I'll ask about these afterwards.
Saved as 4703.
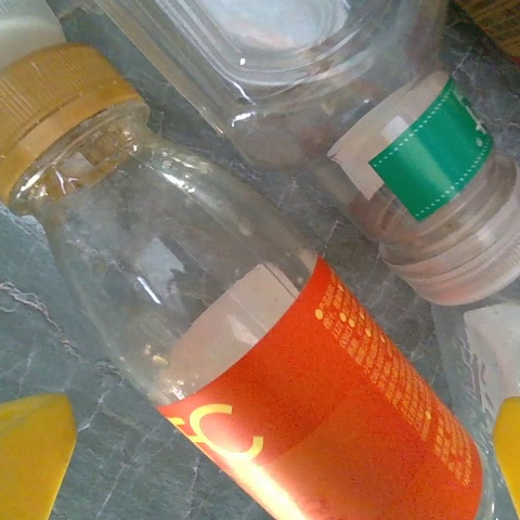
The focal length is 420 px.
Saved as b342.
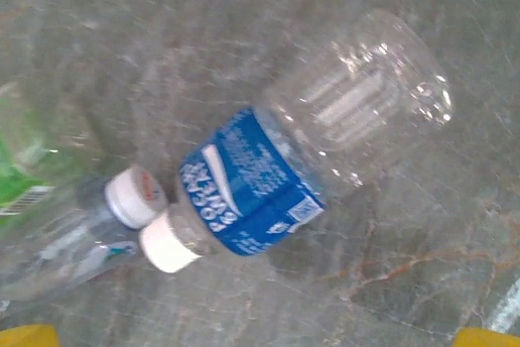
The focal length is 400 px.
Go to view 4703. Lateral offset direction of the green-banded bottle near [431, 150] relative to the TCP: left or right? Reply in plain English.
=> To grasp the green-banded bottle near [431, 150], the jaws have to slide right.
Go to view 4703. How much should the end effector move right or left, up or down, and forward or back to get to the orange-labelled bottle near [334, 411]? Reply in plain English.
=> Measured from the fingertips in the gripper frame, the orange-labelled bottle near [334, 411] lies 1.1 cm to the right, 0.1 cm up and 0.0 cm back.
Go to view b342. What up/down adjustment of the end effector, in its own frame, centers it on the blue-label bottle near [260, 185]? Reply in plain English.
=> To bring the jaws onto the blue-label bottle near [260, 185] vertically in the wrist view, the gripper should travel 0.3 cm up.
